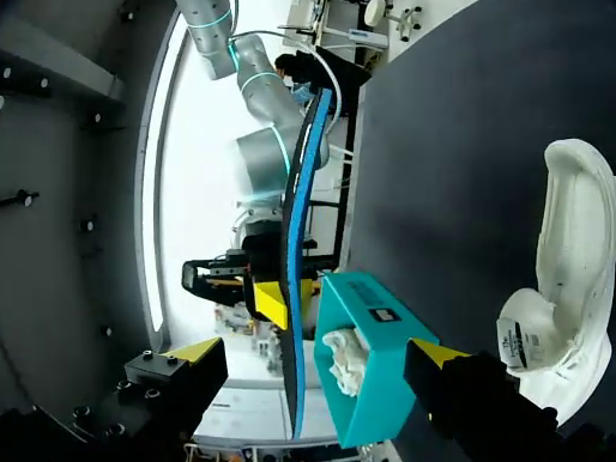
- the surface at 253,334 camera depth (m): 3.3
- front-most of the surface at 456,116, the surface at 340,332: surface at 456,116
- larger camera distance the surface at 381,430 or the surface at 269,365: surface at 269,365
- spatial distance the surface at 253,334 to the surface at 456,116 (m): 3.5
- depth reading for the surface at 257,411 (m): 2.4
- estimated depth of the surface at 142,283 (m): 2.6
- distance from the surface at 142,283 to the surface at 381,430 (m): 3.1
